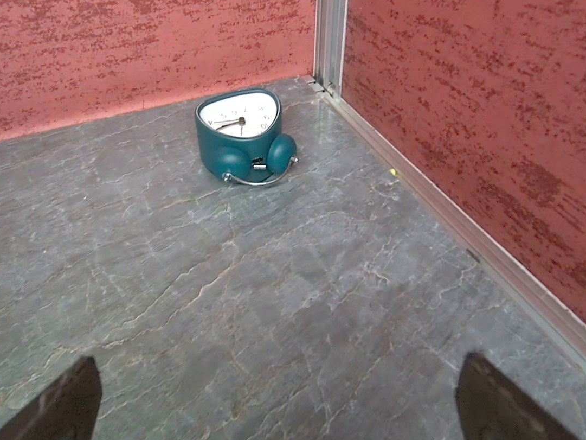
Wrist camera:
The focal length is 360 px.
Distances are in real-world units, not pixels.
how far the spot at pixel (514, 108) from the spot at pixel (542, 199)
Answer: 7.5 cm
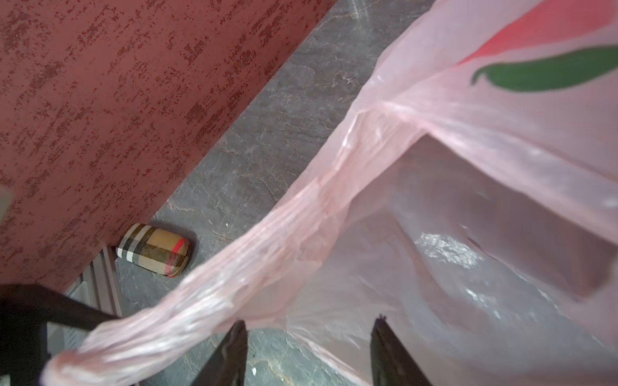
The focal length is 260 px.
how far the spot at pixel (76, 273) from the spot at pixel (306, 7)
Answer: 68.6 cm
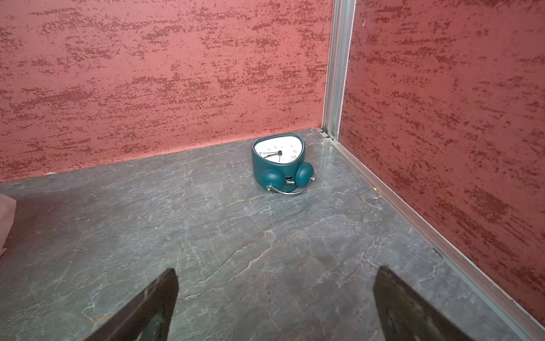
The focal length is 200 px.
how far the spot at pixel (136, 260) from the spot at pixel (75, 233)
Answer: 11.4 cm
